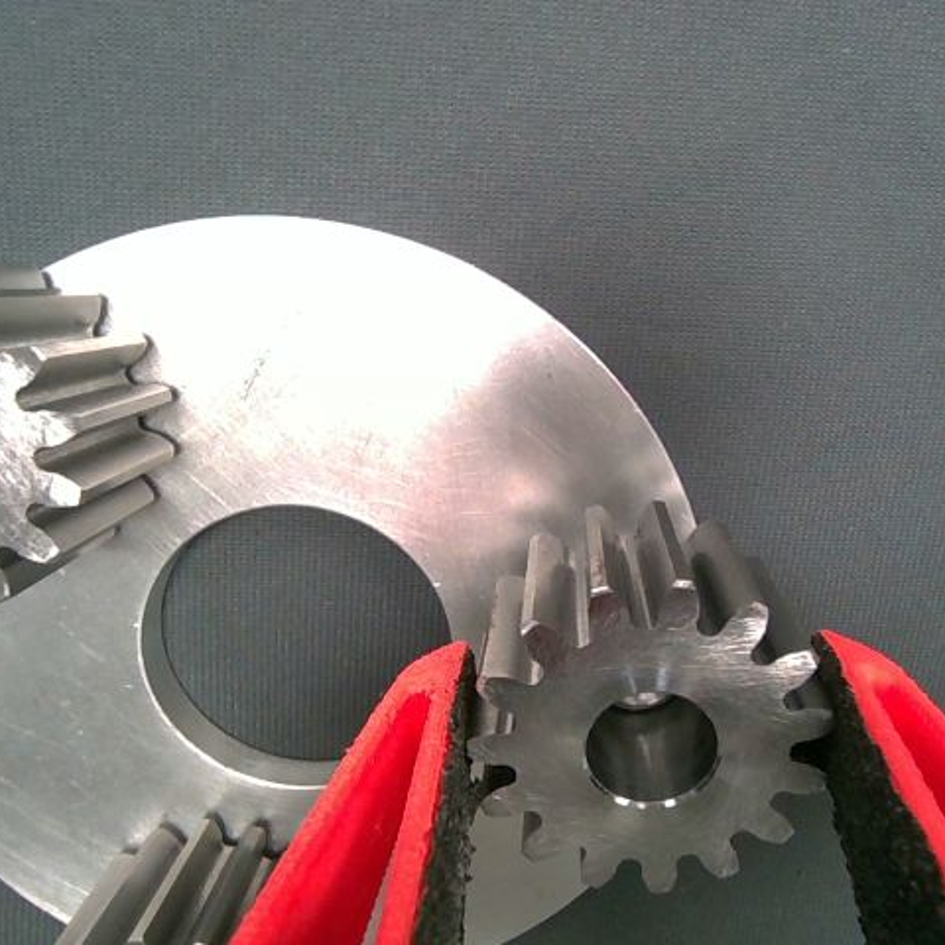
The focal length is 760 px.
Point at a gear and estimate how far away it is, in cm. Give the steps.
Position in the image: (646, 713)
Endpoints: (481, 676), (829, 718)
Apparent size = sqrt((829 - 481)^2 + (718 - 676)^2) = 351 px
Real size: about 3.9 cm
Distance = focal length * real size / apparent size = 760 * 3.9 / 351 = 8.4 cm
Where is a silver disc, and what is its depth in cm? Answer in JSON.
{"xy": [359, 375], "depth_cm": 11.5}
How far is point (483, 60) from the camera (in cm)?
11.0
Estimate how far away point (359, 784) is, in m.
0.072
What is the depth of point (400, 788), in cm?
7.6
